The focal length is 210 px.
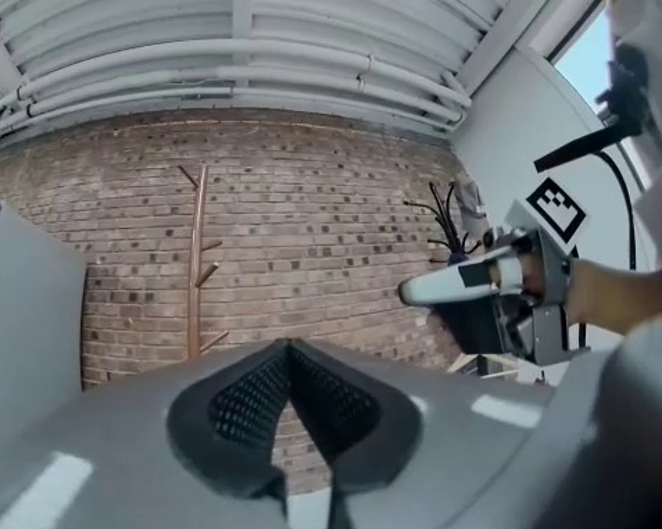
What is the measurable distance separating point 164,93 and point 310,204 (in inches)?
44.25

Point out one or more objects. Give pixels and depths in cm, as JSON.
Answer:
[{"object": "rack", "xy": [196, 263], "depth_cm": 49.3}]

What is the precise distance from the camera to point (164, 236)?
74.4 cm

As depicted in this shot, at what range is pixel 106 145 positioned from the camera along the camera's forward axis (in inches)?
26.78

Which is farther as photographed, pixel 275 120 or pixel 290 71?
pixel 275 120

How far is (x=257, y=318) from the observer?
2.697 feet

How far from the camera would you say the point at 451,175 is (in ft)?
5.16

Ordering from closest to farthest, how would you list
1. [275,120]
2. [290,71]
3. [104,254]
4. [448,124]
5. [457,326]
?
1. [457,326]
2. [104,254]
3. [290,71]
4. [275,120]
5. [448,124]

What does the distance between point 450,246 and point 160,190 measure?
143.0cm

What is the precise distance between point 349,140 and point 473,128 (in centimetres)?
126.6

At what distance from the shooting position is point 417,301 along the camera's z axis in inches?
6.72

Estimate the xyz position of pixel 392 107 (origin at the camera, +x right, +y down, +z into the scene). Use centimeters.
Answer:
(50.0, -114.2, 130.9)

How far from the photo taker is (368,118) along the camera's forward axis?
55.36 inches

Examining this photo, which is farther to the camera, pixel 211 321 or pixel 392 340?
pixel 392 340

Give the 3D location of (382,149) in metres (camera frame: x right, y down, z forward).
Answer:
(0.387, -0.801, 1.354)

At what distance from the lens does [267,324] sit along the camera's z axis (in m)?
0.83

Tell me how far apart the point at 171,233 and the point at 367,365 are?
1.01 meters

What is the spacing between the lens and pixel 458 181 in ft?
2.67
